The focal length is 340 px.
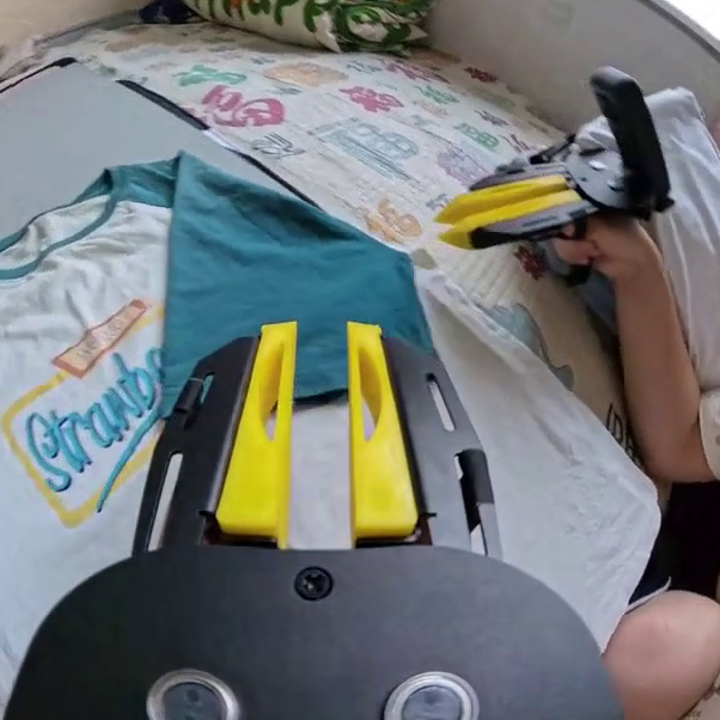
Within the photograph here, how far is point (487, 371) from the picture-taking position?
380mm

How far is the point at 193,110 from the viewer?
0.535 m

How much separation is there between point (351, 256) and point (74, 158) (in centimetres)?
55.2

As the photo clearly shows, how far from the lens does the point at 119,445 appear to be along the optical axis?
10.01 inches

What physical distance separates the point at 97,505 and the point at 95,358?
14.9 centimetres

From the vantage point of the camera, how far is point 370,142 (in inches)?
23.10

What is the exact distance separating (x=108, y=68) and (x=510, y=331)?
1.380 metres

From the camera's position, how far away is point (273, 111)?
582 mm

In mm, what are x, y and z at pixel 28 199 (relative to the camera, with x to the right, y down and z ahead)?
(-546, -252, 334)

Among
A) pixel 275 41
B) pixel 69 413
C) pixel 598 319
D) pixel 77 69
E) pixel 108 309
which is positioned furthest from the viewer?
pixel 275 41

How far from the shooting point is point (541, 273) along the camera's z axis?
1.685 feet

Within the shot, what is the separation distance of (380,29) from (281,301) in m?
1.429

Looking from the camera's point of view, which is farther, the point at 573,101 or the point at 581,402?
the point at 573,101

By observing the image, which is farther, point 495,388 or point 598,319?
point 598,319

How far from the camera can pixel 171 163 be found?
412mm

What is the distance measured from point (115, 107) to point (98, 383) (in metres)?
0.692

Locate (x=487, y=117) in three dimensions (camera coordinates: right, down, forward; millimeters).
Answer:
(437, -757, 867)

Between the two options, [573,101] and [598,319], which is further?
[573,101]

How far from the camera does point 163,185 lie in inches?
15.35

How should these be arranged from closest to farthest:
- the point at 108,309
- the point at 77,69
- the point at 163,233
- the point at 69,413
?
1. the point at 69,413
2. the point at 108,309
3. the point at 163,233
4. the point at 77,69

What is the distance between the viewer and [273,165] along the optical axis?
47.5 cm

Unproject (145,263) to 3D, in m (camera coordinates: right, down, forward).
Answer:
(-0.256, -0.111, 0.337)

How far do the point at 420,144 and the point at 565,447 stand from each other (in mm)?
644
